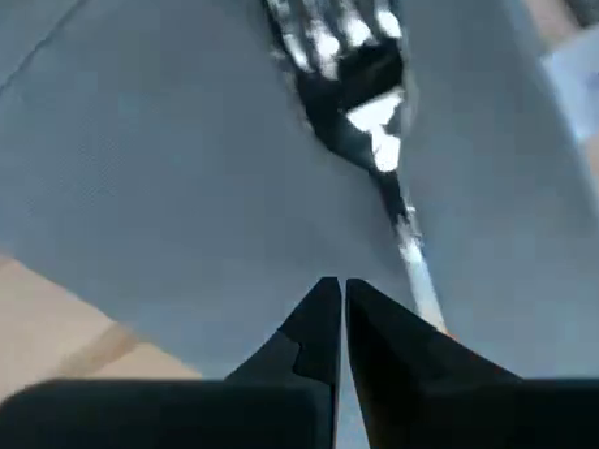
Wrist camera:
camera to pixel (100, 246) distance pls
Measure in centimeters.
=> Estimated at 10.8 centimeters.
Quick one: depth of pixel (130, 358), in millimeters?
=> 121 millimeters.
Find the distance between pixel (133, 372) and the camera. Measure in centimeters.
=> Roughly 12.3 centimeters.
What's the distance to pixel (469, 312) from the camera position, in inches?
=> The depth is 5.4 inches.
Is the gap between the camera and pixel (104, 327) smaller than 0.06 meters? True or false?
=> false
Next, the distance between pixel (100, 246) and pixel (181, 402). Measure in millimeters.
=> Around 85 millimeters, point to point.
